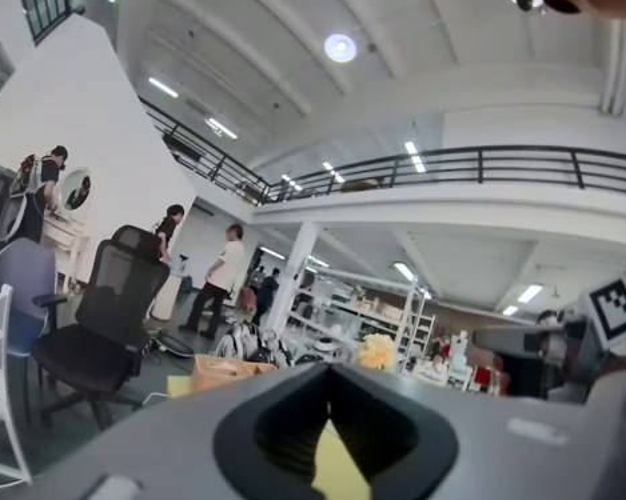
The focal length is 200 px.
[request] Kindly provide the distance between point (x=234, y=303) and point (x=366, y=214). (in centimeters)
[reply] 520.1 centimeters or so.
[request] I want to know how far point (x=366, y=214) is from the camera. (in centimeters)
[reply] Depth: 283.6 centimeters.
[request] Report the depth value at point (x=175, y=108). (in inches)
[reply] The camera is 210.3 inches from point (x=175, y=108).
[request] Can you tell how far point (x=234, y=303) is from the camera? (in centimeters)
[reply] Looks like 616.9 centimeters.
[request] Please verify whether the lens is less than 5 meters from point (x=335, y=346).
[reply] yes
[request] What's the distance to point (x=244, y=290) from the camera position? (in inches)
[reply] 245.8 inches from the camera.
